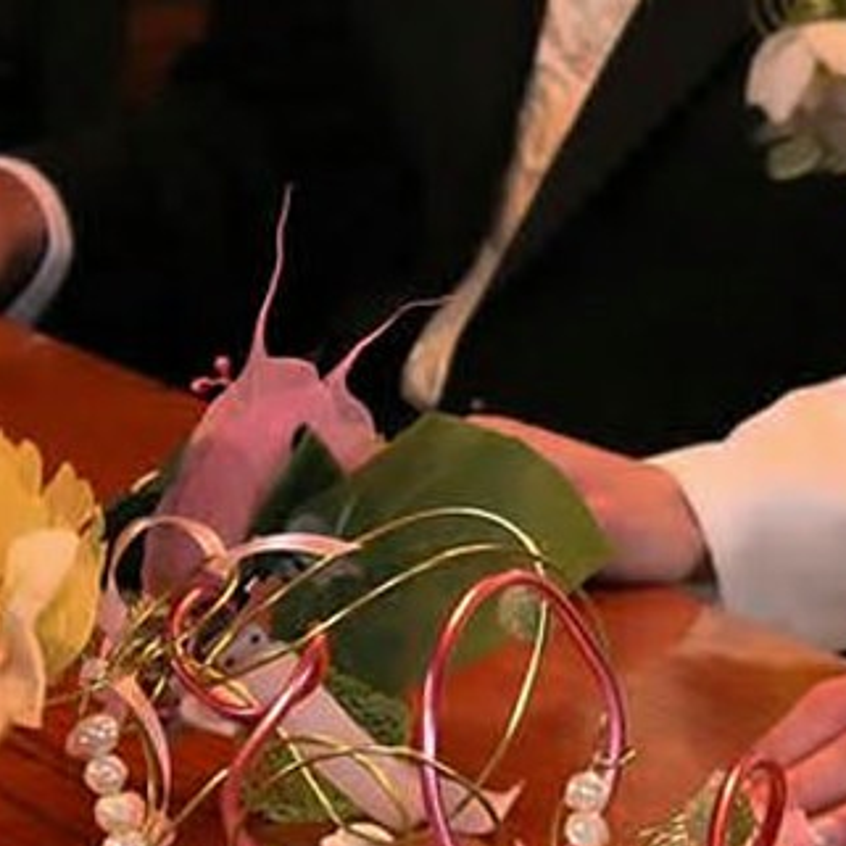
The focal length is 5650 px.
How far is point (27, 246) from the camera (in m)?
2.96
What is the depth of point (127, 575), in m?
2.11
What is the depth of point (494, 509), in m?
2.05
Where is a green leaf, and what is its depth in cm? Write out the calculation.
Position in the image: (415, 546)
Opposite edges: (283, 639), (557, 470)
Apparent span = sqrt((557 - 283)**2 + (639 - 470)**2) = 322 px
Physical span ~ 11.7 cm
Depth = focal length * physical span / apparent span = 5650 * 11.7 / 322 = 205.3 cm
